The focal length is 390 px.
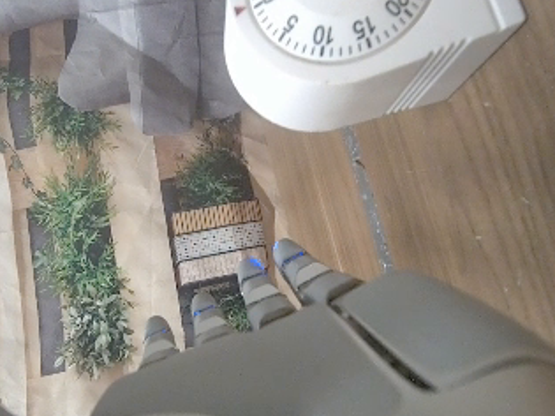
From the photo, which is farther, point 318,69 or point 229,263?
point 229,263

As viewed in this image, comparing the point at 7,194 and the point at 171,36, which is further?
the point at 171,36

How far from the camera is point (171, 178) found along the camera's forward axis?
1.684 ft

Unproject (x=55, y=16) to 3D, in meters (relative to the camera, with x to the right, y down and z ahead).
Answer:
(-0.340, -0.268, 0.565)

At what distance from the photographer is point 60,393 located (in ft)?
1.445

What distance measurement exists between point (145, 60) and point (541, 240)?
1.780ft

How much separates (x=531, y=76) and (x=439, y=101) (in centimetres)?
4.4

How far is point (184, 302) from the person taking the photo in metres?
0.496

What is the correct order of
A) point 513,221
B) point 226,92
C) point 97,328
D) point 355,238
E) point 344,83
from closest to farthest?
1. point 344,83
2. point 513,221
3. point 355,238
4. point 97,328
5. point 226,92

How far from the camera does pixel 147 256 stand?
1.620ft

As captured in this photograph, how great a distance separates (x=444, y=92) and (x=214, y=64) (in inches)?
17.72

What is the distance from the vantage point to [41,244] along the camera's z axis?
0.477m

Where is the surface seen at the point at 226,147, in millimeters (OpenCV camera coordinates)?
(-75, -76, 543)

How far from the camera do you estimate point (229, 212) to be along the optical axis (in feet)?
1.724

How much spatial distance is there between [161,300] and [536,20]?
45.0cm

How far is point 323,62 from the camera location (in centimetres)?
14.6

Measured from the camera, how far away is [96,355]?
46.4 cm

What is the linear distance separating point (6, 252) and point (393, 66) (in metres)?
0.521

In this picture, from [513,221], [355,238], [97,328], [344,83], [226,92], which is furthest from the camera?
[226,92]

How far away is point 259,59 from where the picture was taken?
148 mm

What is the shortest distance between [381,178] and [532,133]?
0.116 m

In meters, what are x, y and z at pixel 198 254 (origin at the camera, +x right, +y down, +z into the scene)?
(-0.109, 0.057, 0.507)

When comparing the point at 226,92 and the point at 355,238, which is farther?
the point at 226,92
